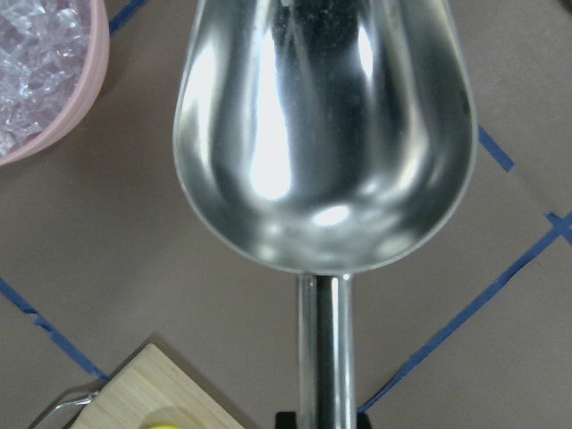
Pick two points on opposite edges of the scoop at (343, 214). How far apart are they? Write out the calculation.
Real size ≈ 9.0 cm
Edges: (198, 214), (450, 214)
Size in the image = 450 - 198 = 252 px
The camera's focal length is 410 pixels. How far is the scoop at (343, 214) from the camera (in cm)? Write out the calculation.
Distance = focal length × real size / size in the image = 410 × 9.0 / 252 = 14.6 cm
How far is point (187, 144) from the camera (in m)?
0.151
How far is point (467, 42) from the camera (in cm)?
35.6
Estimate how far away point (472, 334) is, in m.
0.383
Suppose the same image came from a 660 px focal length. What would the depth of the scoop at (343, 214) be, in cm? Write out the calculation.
Distance = focal length × real size / size in the image = 660 × 9.0 / 252 = 23.6 cm
